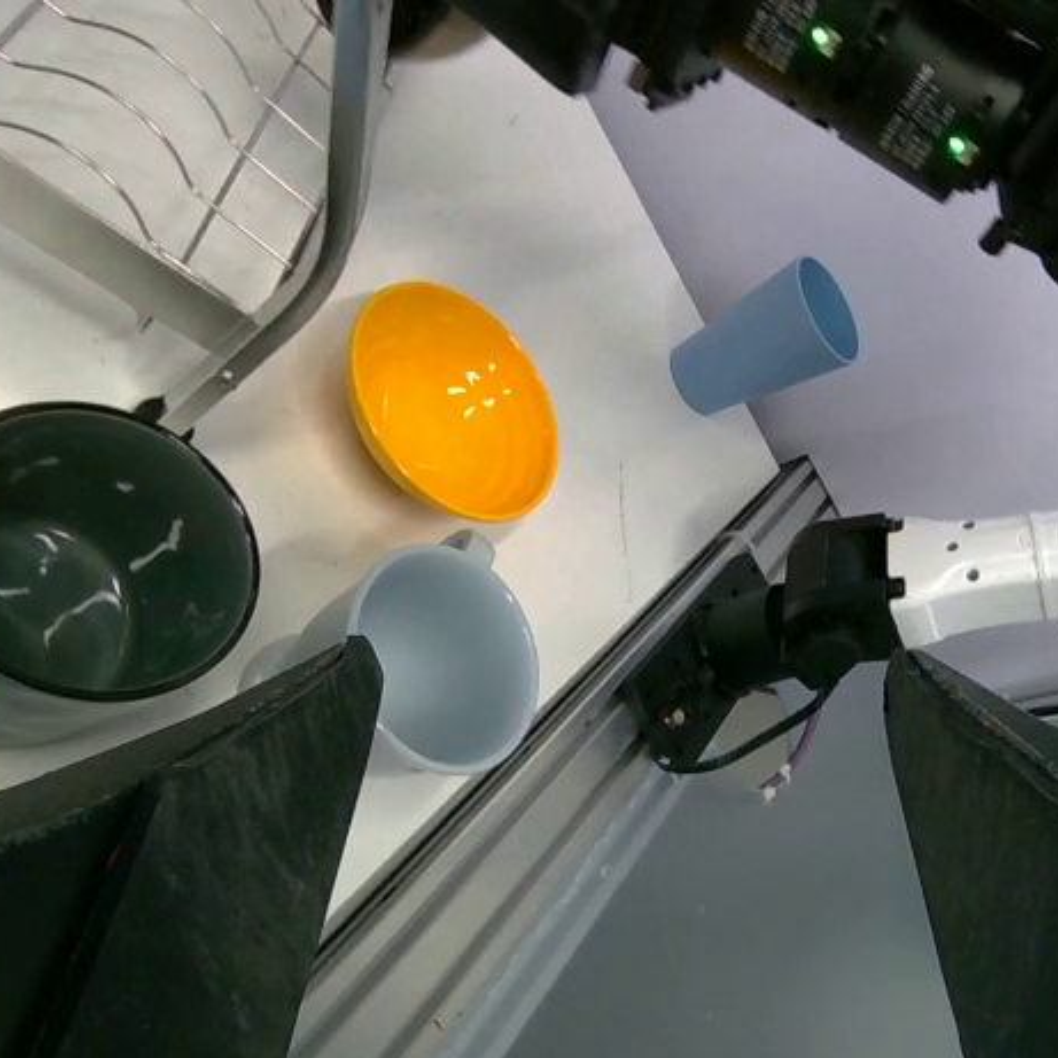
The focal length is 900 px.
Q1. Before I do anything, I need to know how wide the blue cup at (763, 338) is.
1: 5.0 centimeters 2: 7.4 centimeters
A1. 2

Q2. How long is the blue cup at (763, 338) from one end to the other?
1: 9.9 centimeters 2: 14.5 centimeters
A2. 2

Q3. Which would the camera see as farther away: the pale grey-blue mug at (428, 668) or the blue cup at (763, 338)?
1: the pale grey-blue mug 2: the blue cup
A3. 2

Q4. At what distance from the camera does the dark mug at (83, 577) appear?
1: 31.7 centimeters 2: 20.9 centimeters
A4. 1

